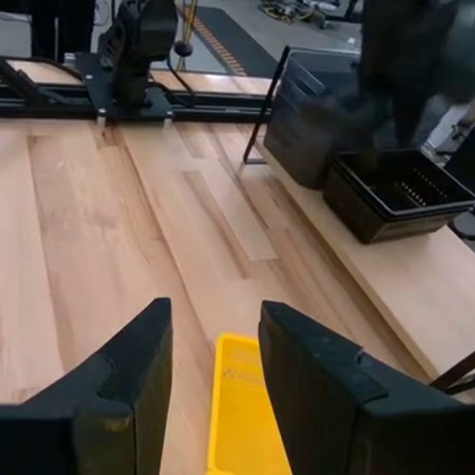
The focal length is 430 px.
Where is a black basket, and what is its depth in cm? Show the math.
Location: (375, 203)
Opposite edges: (325, 200), (470, 192)
Apparent span = √((470 − 325)² + (200 − 192)²) = 145 px
Actual span ≈ 17.4 cm
Distance from the camera = focal length × actual span / apparent span = 430 × 17.4 / 145 = 51.6 cm
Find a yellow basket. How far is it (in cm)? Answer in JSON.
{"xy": [246, 446], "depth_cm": 35.2}
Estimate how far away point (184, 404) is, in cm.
37.2
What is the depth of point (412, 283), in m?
0.491
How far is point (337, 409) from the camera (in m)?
0.066
